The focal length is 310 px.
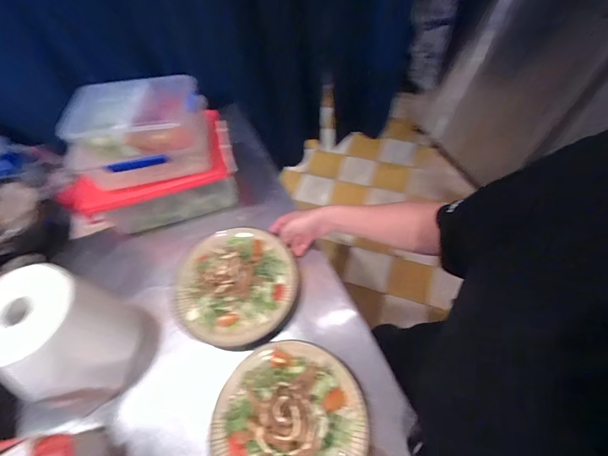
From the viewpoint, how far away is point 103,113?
0.505m

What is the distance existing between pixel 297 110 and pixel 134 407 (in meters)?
1.469

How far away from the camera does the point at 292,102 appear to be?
5.257 feet

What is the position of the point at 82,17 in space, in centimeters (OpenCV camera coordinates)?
(-53.5, -50.9, 74.6)

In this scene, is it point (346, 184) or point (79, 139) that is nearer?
point (79, 139)

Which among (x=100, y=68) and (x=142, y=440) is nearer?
(x=142, y=440)

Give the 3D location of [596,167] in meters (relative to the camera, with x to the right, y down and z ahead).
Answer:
(0.335, -0.069, 0.353)

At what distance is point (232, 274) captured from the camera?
0.577m

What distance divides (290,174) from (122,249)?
0.980m

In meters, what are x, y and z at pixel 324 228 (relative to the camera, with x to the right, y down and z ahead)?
(0.039, 0.002, 0.588)

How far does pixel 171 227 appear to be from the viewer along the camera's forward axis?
0.728m

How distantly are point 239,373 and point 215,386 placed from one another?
0.064 m

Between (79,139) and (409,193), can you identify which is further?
(409,193)

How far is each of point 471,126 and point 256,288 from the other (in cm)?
120.1

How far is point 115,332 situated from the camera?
0.535m

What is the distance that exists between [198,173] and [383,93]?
126.4 centimetres

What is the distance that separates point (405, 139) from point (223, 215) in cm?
129.2

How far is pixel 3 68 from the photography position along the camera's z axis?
2.478 ft

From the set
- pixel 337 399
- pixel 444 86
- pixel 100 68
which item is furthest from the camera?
pixel 444 86

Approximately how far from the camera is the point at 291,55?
128.3cm

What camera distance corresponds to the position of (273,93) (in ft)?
4.973

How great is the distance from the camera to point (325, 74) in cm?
140.6

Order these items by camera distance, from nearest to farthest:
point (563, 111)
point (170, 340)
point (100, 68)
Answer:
1. point (170, 340)
2. point (100, 68)
3. point (563, 111)
